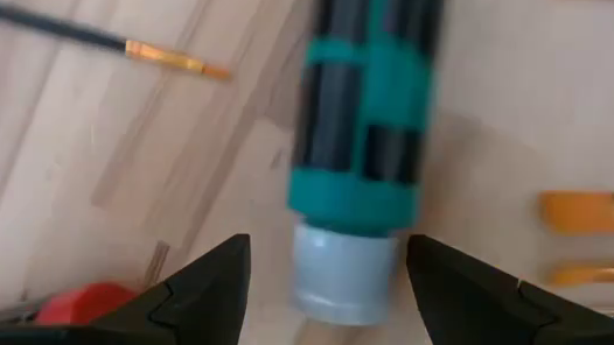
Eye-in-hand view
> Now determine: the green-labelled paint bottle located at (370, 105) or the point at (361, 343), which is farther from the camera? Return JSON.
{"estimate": "point at (361, 343)"}
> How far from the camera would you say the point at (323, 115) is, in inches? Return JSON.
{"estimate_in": 3.6}
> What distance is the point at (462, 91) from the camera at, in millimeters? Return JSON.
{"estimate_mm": 116}
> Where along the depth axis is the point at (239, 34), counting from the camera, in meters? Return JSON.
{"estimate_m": 0.123}
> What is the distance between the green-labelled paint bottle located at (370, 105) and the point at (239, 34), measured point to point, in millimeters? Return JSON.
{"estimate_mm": 58}
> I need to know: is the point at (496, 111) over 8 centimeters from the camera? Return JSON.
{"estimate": true}
